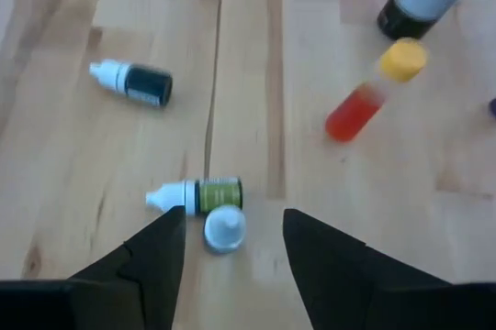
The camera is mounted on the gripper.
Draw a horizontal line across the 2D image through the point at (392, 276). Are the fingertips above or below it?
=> In the 2D image, the fingertips are above the point at (392, 276).
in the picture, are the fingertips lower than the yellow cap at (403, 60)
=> Yes.
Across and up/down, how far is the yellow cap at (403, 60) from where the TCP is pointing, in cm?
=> The planar move that aligns the end effector with the yellow cap at (403, 60) is 7.1 centimeters right and 5.6 centimeters up.
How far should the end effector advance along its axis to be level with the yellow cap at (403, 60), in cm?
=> Depth-wise, along the approach, the yellow cap at (403, 60) lies in front of the fingers by 3.4 centimeters.
